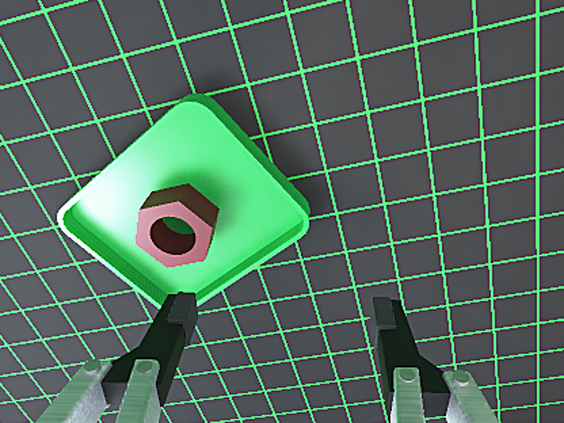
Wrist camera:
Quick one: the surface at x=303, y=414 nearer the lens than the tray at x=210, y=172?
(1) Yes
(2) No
2
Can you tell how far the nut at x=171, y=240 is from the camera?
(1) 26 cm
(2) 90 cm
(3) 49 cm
1
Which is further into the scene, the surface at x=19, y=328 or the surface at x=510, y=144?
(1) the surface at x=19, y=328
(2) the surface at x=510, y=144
1
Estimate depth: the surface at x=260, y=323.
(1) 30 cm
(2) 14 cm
1
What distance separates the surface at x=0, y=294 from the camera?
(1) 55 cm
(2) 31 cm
2
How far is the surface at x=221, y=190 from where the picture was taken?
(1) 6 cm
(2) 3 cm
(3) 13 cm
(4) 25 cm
4
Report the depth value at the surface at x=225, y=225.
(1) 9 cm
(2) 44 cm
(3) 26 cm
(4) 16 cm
3
